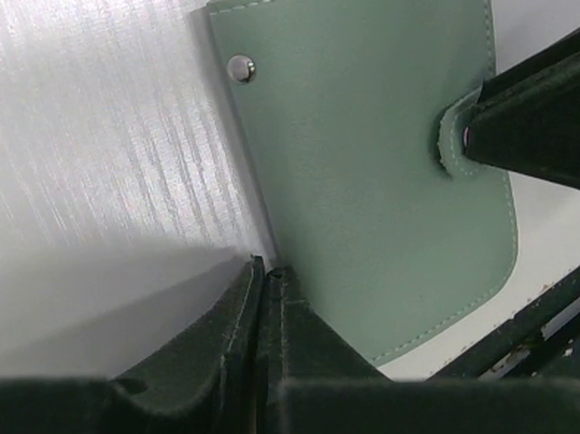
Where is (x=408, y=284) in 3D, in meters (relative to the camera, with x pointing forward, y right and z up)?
(0.163, 0.033, -0.019)

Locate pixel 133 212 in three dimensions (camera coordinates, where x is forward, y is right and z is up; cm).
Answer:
(13.2, -3.6, 0.1)

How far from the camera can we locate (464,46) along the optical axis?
6.11 inches

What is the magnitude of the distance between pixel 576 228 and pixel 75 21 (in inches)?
7.66

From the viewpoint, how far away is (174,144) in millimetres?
135

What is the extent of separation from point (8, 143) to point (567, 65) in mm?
122

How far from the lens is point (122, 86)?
0.414 ft

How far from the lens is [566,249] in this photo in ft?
0.732

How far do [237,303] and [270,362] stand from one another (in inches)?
1.13

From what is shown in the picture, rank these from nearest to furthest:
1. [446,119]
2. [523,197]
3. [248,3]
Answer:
1. [248,3]
2. [446,119]
3. [523,197]

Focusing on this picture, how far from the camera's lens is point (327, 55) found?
13.5 cm

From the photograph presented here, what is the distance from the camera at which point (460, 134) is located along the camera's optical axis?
0.156 meters

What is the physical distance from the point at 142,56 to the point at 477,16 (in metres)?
0.091

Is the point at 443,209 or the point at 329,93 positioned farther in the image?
the point at 443,209

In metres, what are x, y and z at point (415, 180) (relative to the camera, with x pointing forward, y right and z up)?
(0.156, 0.034, 0.010)

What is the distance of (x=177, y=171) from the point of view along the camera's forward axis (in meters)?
0.136

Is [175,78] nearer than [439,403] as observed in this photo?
No

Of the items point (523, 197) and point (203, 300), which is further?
point (523, 197)

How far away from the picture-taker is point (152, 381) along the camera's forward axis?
0.076 m

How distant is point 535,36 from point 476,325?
10.2cm

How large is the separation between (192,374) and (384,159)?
0.287 feet

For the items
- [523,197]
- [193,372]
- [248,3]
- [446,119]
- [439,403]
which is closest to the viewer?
[439,403]

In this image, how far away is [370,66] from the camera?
142mm
